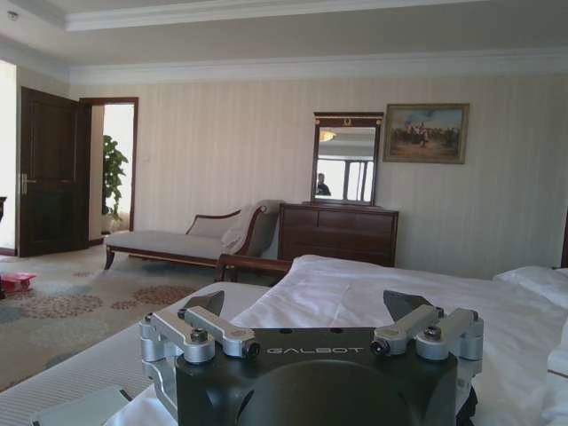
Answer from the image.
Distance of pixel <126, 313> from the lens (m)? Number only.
2.61

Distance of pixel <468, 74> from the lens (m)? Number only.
3.47

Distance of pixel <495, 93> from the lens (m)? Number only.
3.41

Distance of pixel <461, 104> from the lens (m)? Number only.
3.49

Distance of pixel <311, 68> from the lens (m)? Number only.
3.88

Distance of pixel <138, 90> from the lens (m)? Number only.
4.48

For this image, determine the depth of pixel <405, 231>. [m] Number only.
3.70

